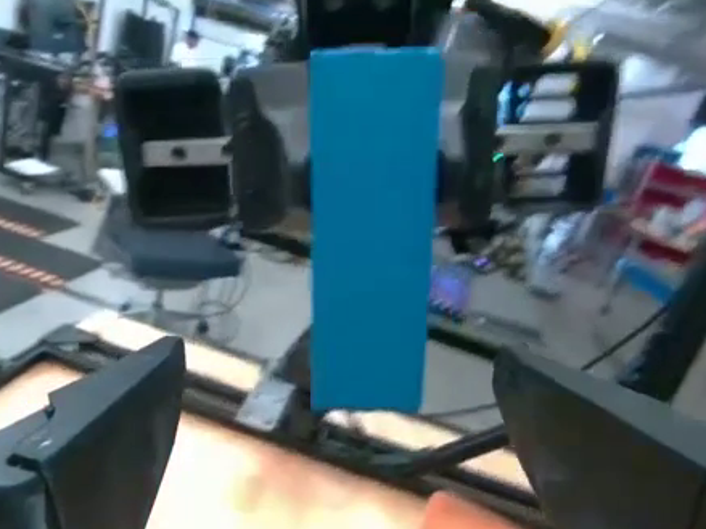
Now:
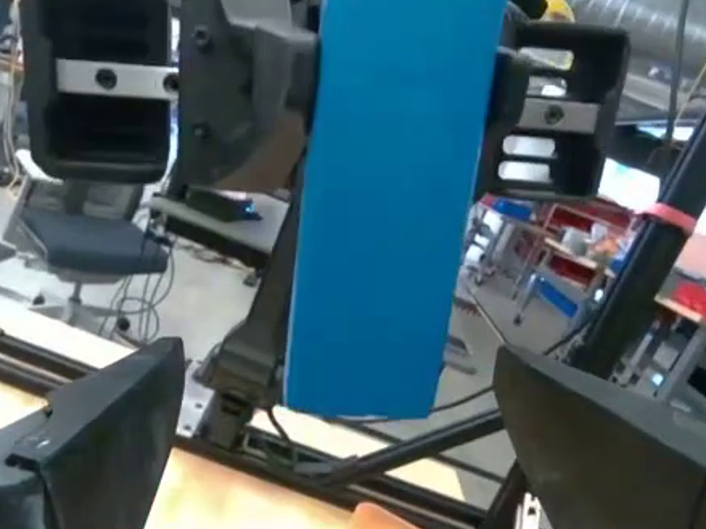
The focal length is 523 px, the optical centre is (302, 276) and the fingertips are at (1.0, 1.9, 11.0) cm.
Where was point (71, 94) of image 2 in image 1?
[153, 167]
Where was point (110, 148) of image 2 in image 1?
[184, 202]
